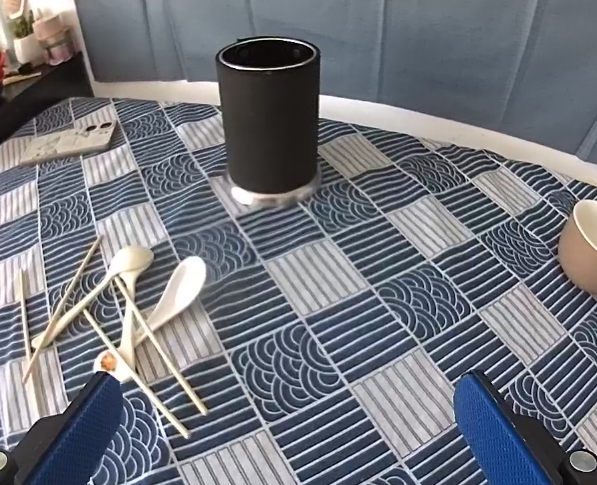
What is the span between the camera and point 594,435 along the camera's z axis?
26.4 centimetres

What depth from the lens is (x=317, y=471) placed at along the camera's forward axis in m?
0.264

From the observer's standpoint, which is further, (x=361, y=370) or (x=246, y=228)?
(x=246, y=228)

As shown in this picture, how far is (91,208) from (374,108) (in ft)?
1.422

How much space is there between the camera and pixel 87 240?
42.0cm

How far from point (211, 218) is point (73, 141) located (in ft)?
0.989

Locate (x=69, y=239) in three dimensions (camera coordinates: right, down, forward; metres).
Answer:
(-0.261, -0.006, 0.421)

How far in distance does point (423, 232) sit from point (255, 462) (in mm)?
289

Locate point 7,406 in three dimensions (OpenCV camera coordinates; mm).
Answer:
(-260, 145, 279)

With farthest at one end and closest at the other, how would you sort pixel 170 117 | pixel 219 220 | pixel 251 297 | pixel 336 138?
pixel 170 117
pixel 336 138
pixel 219 220
pixel 251 297

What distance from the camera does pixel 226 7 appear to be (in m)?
0.560

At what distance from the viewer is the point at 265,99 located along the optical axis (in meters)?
0.371

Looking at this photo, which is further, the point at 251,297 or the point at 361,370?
the point at 251,297

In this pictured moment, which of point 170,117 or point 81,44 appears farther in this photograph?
point 81,44

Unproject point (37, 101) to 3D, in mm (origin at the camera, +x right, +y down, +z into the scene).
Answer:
(-484, -271, 627)

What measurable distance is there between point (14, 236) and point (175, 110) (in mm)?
320

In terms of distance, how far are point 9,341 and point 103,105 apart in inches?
18.30

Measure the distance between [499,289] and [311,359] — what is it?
204 millimetres

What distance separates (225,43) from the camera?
24.03 inches

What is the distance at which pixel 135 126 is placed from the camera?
0.588m

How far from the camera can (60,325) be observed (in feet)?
1.098

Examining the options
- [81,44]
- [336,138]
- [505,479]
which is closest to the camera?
[505,479]

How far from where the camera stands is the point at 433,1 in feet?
1.524
